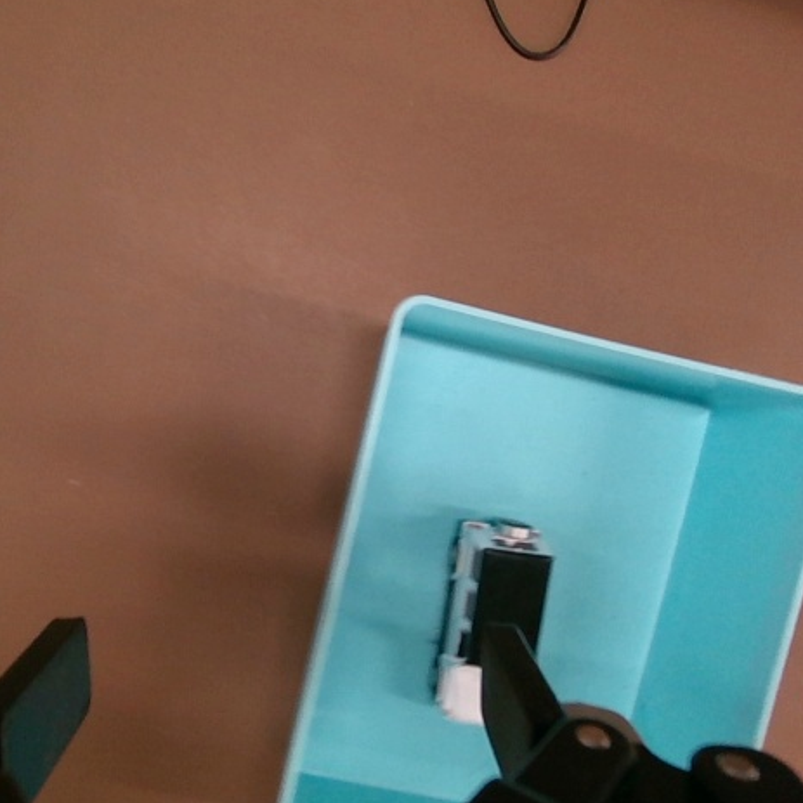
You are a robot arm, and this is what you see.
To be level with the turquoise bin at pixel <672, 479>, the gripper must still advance 273 millimetres.
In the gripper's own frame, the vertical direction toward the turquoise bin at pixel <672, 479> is down.
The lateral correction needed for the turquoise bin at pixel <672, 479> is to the right.
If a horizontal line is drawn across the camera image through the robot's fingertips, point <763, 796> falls below it.
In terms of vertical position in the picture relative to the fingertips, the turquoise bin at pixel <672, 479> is further up.
